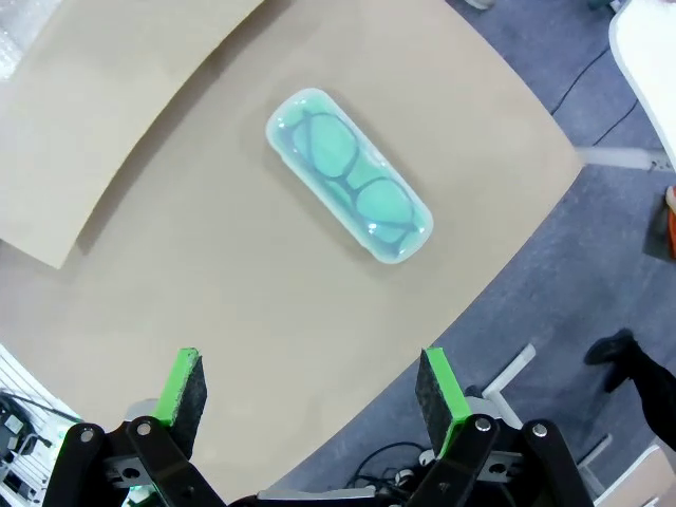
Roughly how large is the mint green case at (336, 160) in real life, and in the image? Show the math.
Actual span ≈ 16.1 cm
Opposite edges: (283, 104), (418, 248)
Span in the image = √((418 - 283)² + (248 - 104)²) = 197 px
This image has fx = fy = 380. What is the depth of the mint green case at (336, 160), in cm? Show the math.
Depth = focal length × actual span / span in the image = 380 × 16.1 / 197 = 31.1 cm
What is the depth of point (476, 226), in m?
0.34
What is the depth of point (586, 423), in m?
1.57
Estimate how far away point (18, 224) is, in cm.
24.9
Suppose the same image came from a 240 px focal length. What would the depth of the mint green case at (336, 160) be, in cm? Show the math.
Depth = focal length × actual span / span in the image = 240 × 16.1 / 197 = 19.6 cm
